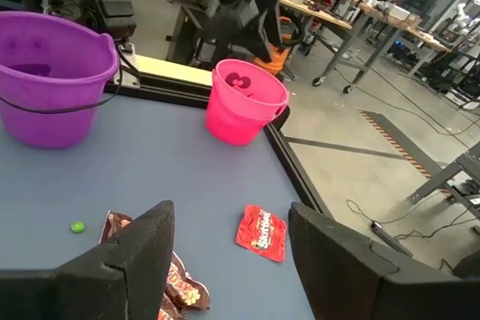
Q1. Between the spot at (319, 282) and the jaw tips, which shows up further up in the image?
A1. the jaw tips

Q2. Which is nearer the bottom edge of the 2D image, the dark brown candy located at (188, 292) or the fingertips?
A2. the dark brown candy located at (188, 292)

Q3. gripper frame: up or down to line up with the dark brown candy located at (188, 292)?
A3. down

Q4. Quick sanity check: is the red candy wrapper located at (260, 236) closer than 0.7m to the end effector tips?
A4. yep

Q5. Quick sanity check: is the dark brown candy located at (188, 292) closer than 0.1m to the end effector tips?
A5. nope

